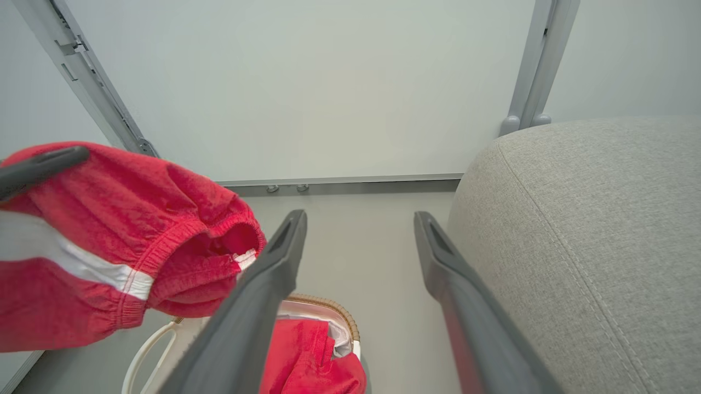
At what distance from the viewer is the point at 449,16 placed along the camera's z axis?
498 millimetres

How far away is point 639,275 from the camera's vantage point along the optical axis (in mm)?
184

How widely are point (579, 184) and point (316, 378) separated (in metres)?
0.353

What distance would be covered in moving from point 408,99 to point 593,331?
0.529 meters

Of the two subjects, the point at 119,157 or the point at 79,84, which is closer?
the point at 119,157

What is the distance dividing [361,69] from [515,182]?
0.407 meters

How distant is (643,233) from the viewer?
0.202m

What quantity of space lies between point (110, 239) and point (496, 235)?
1.146 feet

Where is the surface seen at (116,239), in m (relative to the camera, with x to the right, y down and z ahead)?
(-0.161, 0.029, 0.180)

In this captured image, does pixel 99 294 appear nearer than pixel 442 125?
Yes

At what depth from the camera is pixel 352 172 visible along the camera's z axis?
0.748 metres

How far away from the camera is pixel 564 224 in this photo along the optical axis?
0.240m

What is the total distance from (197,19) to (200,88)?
149mm

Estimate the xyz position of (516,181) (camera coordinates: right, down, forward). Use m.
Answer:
(0.191, -0.018, 0.305)

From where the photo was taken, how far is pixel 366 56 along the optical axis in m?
0.555

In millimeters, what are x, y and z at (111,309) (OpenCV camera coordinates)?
(-162, 76, 176)

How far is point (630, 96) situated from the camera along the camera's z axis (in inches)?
21.52

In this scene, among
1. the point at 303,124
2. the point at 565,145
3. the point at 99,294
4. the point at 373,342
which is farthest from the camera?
the point at 303,124

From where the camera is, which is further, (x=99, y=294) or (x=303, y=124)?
(x=303, y=124)

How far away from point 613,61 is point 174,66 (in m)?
0.933

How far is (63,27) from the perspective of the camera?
52.4cm

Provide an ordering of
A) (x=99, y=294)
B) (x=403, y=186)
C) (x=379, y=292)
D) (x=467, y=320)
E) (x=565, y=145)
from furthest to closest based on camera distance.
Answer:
(x=403, y=186), (x=379, y=292), (x=565, y=145), (x=99, y=294), (x=467, y=320)

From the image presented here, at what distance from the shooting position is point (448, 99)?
1.961 ft
